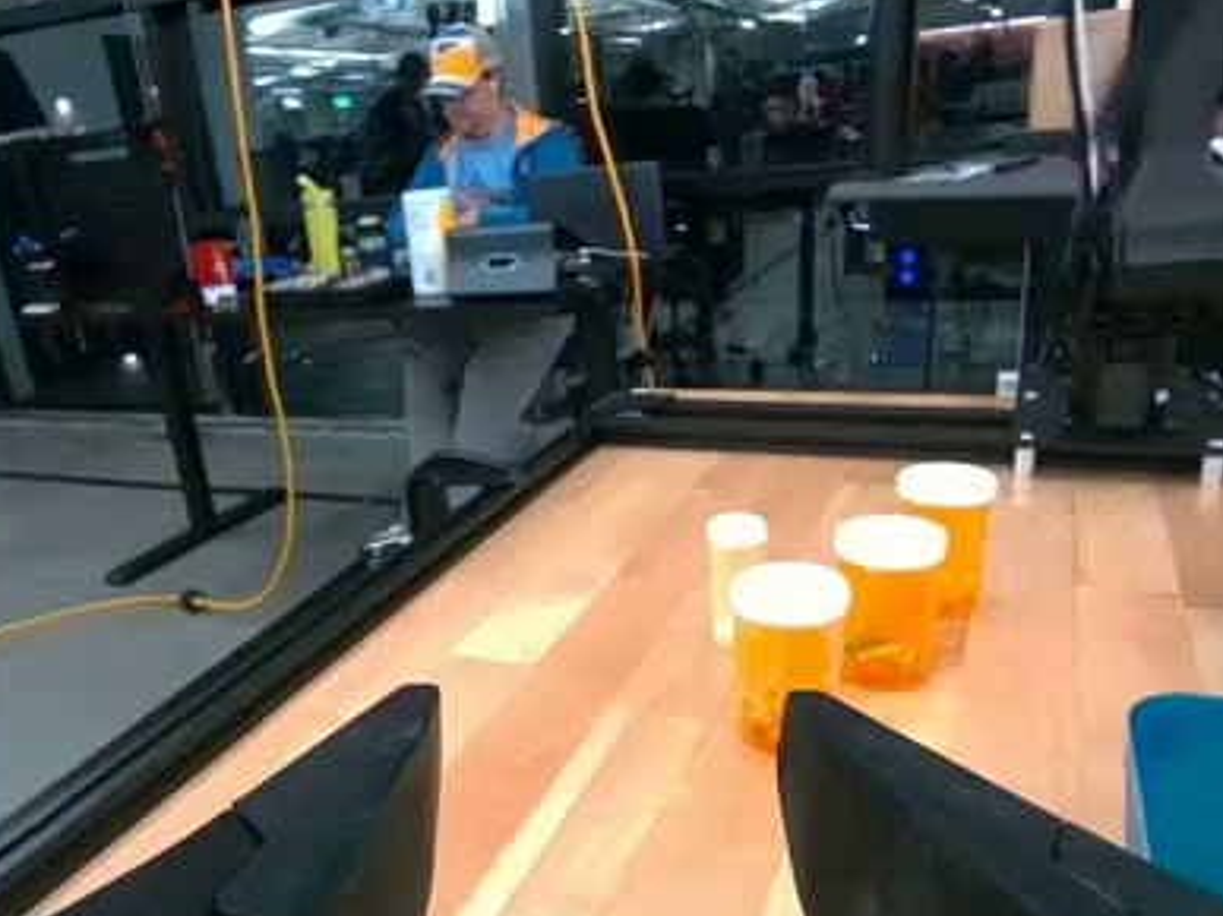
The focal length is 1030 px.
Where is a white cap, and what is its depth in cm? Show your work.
Location: (889, 541)
Edges: (835, 543), (946, 543)
Size in the image = 946 − 835 = 111 px
True size ≈ 4.5 cm
Distance = focal length × true size ÷ size in the image = 1030 × 4.5 ÷ 111 = 41.8 cm
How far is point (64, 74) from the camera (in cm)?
367.3
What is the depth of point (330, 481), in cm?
360.3
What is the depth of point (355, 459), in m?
3.820
